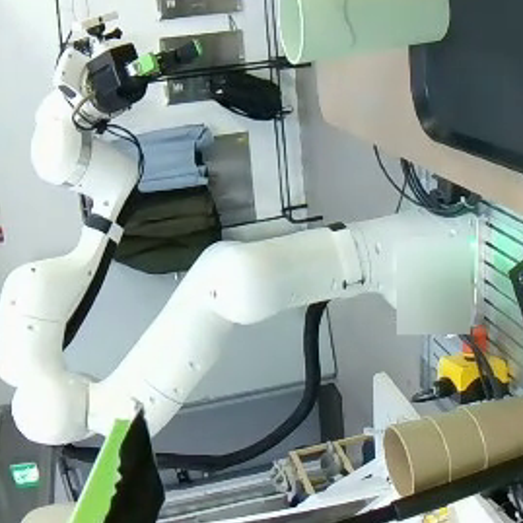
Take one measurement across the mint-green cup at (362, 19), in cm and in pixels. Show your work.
Physical size: about 17.0 cm
Edges: (278, 19), (448, 19)
Apparent size = 448 - 278 = 170 px
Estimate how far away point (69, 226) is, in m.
4.32
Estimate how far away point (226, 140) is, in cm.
445.9
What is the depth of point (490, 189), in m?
0.67
